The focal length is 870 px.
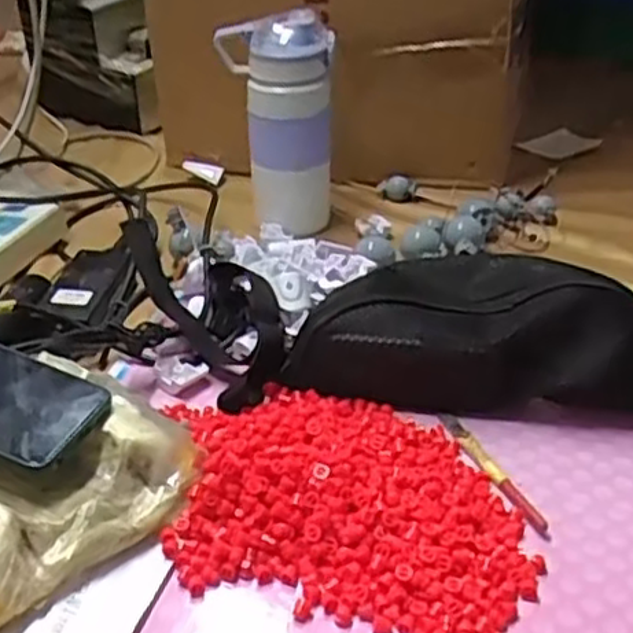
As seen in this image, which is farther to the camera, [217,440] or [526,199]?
[526,199]

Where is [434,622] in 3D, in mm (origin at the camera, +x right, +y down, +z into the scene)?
(62, 159, 443)

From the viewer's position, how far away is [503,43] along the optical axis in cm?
95.7

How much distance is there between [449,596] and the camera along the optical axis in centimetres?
45.5

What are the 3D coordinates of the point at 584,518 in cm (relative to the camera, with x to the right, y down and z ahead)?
(16.2, 12.2, 52.7)

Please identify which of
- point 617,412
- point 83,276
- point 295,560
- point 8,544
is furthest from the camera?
point 83,276

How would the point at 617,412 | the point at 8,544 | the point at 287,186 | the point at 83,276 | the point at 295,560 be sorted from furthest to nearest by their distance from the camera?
the point at 287,186 > the point at 83,276 > the point at 617,412 > the point at 295,560 > the point at 8,544

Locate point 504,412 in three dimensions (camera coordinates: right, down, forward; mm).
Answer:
(131, 68, 612)

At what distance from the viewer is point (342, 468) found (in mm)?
517

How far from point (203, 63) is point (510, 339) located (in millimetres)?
773

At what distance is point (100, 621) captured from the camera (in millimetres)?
442

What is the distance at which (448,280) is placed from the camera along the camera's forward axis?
657 millimetres

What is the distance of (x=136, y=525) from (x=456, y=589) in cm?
18.3

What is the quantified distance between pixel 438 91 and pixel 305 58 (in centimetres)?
20.6

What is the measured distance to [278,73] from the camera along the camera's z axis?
0.847 metres

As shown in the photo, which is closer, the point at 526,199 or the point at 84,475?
the point at 84,475

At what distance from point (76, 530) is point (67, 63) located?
94.1 centimetres

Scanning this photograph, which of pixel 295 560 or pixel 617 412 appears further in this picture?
pixel 617 412

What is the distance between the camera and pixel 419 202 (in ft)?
3.183

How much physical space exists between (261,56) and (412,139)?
299 millimetres

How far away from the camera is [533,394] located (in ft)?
1.982

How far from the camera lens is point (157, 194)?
0.986m

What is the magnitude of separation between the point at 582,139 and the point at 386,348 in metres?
0.655
